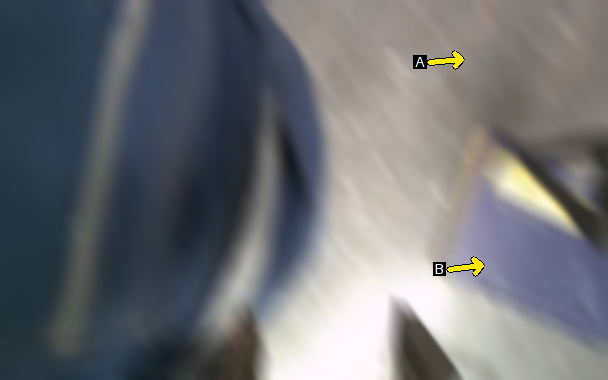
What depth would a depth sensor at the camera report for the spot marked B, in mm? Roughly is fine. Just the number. 259
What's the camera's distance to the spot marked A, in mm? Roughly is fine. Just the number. 278
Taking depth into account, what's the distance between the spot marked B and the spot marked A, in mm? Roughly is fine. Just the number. 198
